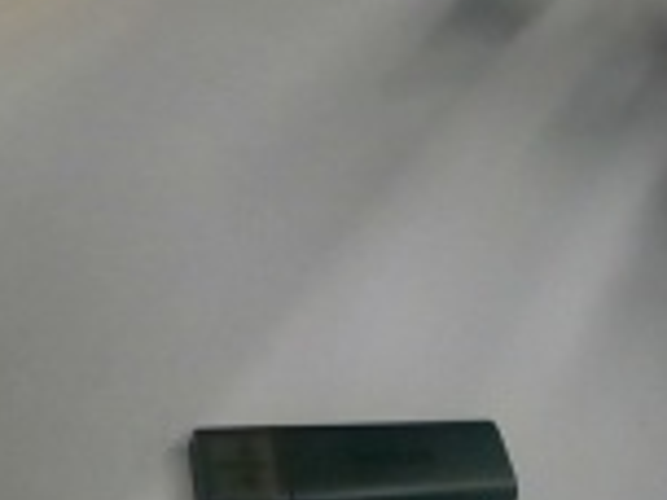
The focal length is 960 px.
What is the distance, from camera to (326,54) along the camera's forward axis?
0.905ft

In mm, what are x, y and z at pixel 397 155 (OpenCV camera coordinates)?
(15, -25, 257)

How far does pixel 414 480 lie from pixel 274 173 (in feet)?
0.289

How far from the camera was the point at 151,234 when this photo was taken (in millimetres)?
215

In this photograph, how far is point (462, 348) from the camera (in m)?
0.223

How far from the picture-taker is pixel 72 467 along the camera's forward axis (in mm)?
174

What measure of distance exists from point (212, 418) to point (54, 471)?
0.111 feet

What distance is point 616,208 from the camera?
10.61 inches

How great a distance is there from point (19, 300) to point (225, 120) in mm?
79

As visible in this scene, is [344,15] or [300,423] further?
[344,15]

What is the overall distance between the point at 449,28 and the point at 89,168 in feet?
0.428

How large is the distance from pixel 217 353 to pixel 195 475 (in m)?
0.033

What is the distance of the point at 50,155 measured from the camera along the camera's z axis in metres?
0.220

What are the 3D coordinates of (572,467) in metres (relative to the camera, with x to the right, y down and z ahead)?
(0.048, 0.045, 0.211)

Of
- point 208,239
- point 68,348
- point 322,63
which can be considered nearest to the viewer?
point 68,348

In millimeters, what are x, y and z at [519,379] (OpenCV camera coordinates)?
(40, 29, 222)

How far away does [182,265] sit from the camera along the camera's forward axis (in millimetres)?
212

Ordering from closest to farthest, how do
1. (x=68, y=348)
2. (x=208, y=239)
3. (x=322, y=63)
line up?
(x=68, y=348), (x=208, y=239), (x=322, y=63)

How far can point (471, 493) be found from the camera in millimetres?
187

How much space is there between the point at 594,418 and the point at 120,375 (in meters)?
0.104

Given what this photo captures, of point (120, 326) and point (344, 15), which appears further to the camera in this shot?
point (344, 15)

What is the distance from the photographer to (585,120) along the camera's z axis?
0.290 meters
